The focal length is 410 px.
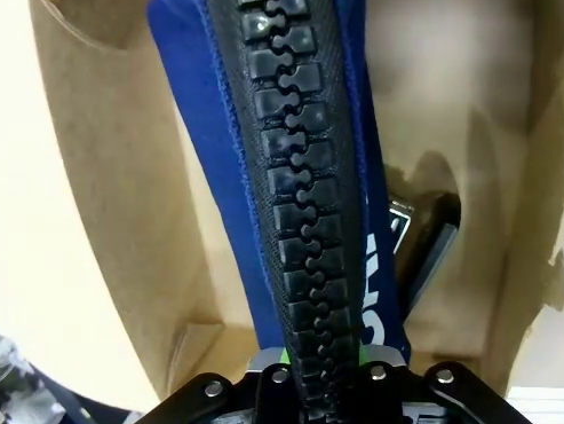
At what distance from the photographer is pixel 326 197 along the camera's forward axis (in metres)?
0.081

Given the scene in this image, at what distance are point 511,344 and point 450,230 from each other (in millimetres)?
58

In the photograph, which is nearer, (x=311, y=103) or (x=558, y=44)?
(x=311, y=103)

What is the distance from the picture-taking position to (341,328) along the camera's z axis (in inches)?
3.61

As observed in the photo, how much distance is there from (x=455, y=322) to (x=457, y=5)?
0.564ft

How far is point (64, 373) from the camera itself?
0.246m

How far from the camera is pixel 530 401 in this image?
1.379ft

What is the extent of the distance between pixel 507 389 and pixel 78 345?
0.738 feet

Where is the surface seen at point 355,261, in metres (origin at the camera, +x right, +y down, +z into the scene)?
(0.015, 0.011, 0.087)

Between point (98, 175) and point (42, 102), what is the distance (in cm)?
4.4

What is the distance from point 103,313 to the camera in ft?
0.629

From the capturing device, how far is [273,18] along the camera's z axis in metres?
0.067

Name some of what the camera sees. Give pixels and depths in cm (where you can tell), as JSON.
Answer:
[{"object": "black stapler", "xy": [427, 242], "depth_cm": 18.7}, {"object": "navy pouch", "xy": [199, 111]}]

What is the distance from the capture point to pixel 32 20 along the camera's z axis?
4.94 inches

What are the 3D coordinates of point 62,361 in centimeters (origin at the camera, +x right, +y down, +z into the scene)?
(-14.7, 9.8, 23.9)

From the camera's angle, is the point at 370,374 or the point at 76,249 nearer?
the point at 370,374

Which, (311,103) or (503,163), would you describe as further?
(503,163)

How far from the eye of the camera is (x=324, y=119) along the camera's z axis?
0.075 meters
